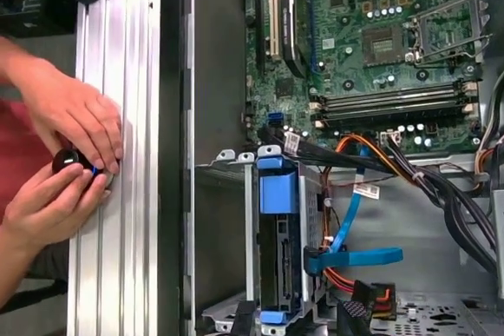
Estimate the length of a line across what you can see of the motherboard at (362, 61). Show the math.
Actual span ≈ 24.9 cm
Opposite edges: (247, 60), (479, 64)
Span in the image = sqrt((479 - 247)^2 + (64 - 60)^2) = 232 px
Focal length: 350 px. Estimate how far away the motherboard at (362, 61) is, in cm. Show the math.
Depth = focal length * actual span / span in the image = 350 * 24.9 / 232 = 37.6 cm
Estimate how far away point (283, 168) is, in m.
0.246
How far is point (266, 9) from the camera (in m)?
0.411
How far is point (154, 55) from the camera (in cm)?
48.6
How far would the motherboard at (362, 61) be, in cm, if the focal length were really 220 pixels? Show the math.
Depth = focal length * actual span / span in the image = 220 * 24.9 / 232 = 23.6 cm
